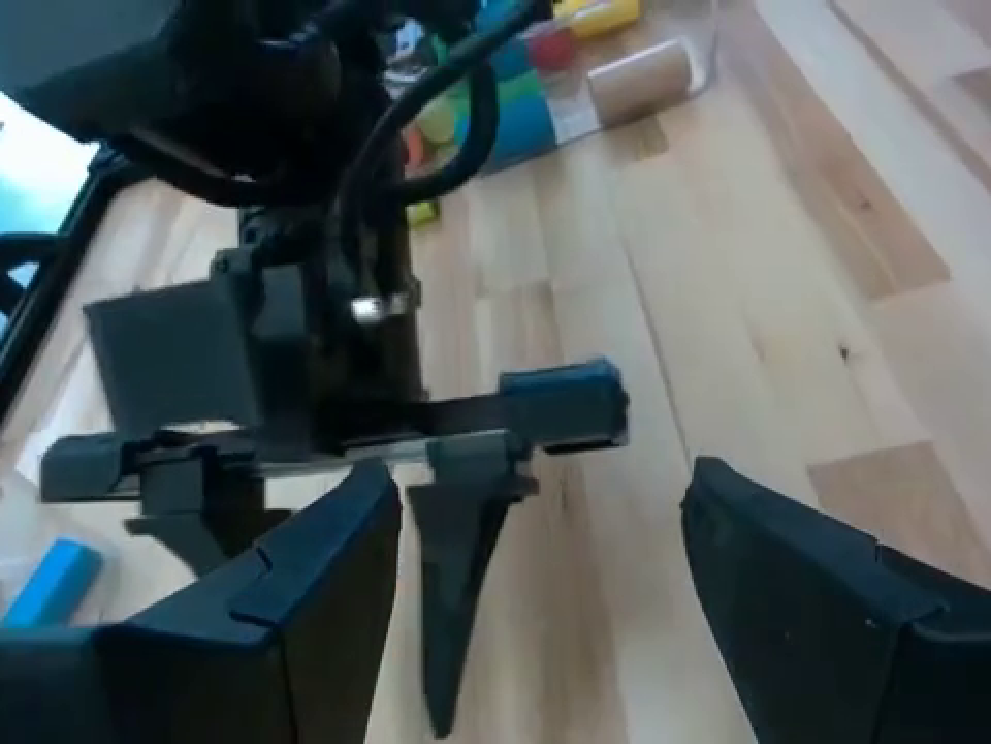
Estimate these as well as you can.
Which way must you shift to be aligned with the blue block located at (x=46, y=602): left or right? left
How much approach distance remains between the fingertips and the blue block located at (x=46, y=602)? roughly 17.9 cm
The tan cylinder located at (x=638, y=83): offset from the fingertips, in the hand frame? right: 9.1 cm, up: 8.7 cm, forward: 36.6 cm
vertical offset of the blue block located at (x=46, y=602) from the tool axis in the gripper's own frame? down: 16.6 cm
